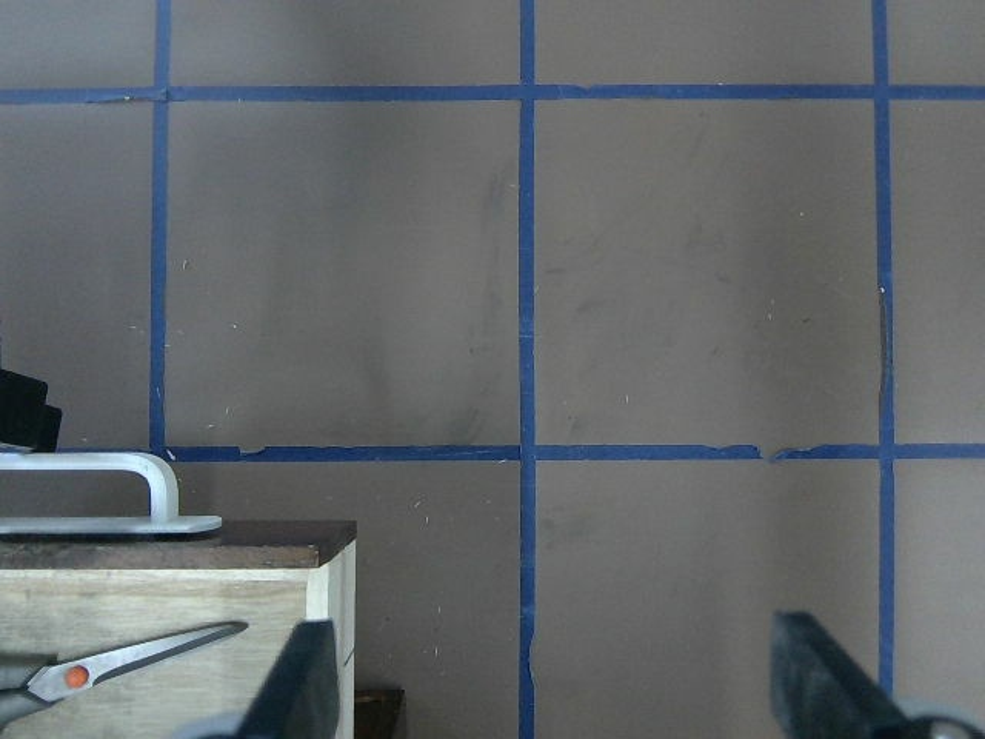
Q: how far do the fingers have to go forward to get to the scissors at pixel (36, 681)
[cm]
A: Looks like 11.1 centimetres.
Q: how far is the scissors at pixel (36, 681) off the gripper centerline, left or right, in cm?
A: My estimate is 19.5 centimetres left.
